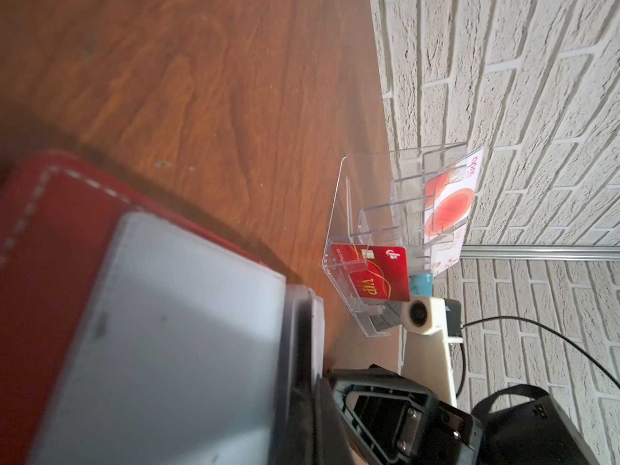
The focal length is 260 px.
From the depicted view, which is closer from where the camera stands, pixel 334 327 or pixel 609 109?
pixel 334 327

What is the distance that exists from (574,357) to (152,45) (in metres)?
1.026

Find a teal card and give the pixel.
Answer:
[422, 284]

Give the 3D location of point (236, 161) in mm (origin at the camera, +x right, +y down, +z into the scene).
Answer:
(-29, -26, 103)

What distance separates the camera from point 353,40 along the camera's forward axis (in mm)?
275

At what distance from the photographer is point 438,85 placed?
45.4 cm

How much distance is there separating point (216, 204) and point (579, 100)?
0.625 m

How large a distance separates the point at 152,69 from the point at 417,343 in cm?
25.5

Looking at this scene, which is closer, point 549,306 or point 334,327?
point 334,327

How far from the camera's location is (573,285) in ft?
2.444

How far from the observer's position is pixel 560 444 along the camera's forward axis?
0.182 m

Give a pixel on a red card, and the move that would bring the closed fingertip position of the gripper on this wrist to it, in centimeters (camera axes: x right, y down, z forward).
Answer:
[372,274], offset (4.8, -2.3, 11.2)

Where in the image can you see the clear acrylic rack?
(345, 209)

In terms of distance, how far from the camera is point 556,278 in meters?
0.768

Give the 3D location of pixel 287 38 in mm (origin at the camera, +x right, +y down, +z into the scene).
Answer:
(-12, -97, 142)

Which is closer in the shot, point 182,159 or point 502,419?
point 182,159

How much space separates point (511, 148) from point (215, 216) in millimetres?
649

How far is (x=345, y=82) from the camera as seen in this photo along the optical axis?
245 mm

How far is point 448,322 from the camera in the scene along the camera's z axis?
0.229 metres

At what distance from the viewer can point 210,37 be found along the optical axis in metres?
0.092
